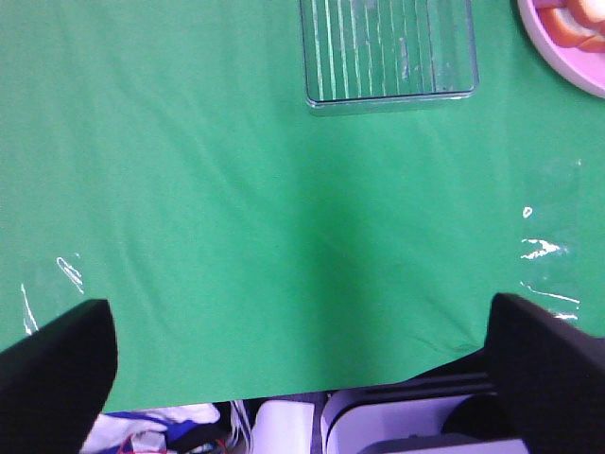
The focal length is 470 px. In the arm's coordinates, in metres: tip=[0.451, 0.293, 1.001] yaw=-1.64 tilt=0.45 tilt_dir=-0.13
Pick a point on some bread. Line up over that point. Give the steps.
Bread: at (563, 30)
Spot straight below the gripper: (283, 271)
Error right in the picture ≈ 0.229 m
Error up in the picture ≈ 0.203 m
Picture right, in the arm's axes = (cos(yaw), sin(yaw)) = (cos(-1.64), sin(-1.64)) = (-0.069, -0.998)
Picture up, in the arm's axes = (-sin(yaw), cos(yaw)) = (0.998, -0.069)
Move = error right × picture right + error up × picture up = 0.229 × (-0.069, -0.998) + 0.203 × (0.998, -0.069) = (0.187, -0.243) m
Goal = tip + move = (0.451, 0.293) + (0.187, -0.243) = (0.638, 0.050) m
Length of the move = √(0.187² + (-0.243)²) = 0.307 m
Already lined up (within 0.02 m)? 0.307 ≥ 0.02, so no
